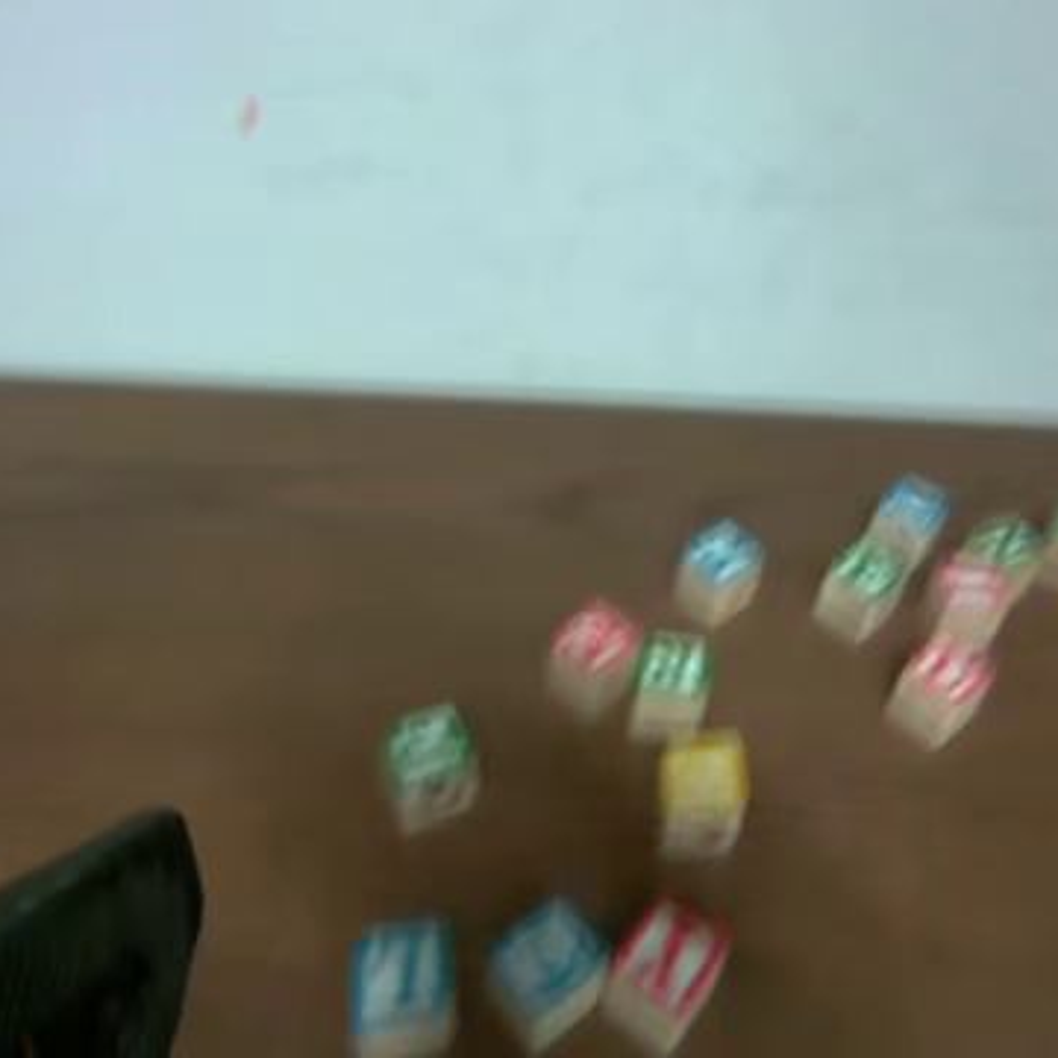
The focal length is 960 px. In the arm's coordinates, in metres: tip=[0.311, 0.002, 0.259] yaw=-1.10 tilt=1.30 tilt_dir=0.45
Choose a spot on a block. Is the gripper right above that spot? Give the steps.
Block: at (674, 956)
Where the gripper would land: below the image
Offset right in the image ≈ 0.028 m
Offset up in the image ≈ 0.100 m
Image right, in the arm's axes = (cos(yaw), sin(yaw)) = (cos(-1.10), sin(-1.10)) = (0.454, -0.891)
Image up, in the arm's axes = (-sin(yaw), cos(yaw)) = (0.891, 0.454)
Move = offset right × image right + offset up × image up = 0.028 × (0.454, -0.891) + 0.100 × (0.891, 0.454) = (0.102, 0.020) m
Goal = tip + move = (0.311, 0.002) + (0.102, 0.020) = (0.413, 0.022) m
Length of the move = √(0.102² + 0.020²) = 0.104 m
Lined up (within 0.02 m)? 0.104 ≥ 0.02, so no
